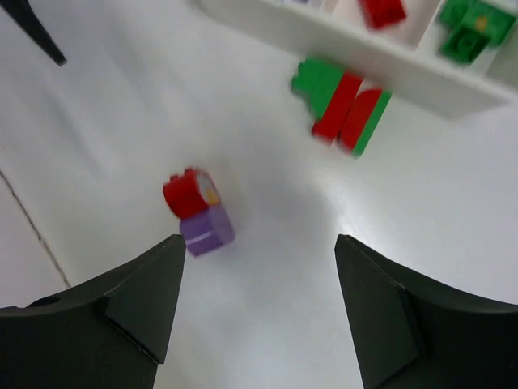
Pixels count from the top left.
(1) A curtain is raised over the photo from its bottom edge. Which of the red lego located at (189, 194) or the green lego located at (466, 42) gets covered first?
(1) the green lego
(2) the red lego
Solution: 2
(2) Were the small purple plastic lego brick located at (207, 231) and the green lego located at (466, 42) swapped, would the camera then see the small purple plastic lego brick located at (207, 231) to the right or left of the green lego located at (466, 42)?
(1) left
(2) right
Solution: 2
(3) The arm sets a ruler down so it separates the red lego located at (189, 194) from the green lego located at (466, 42). Which side of the ruler is the red lego located at (189, 194) on in the image, left or right?
(1) right
(2) left
Solution: 2
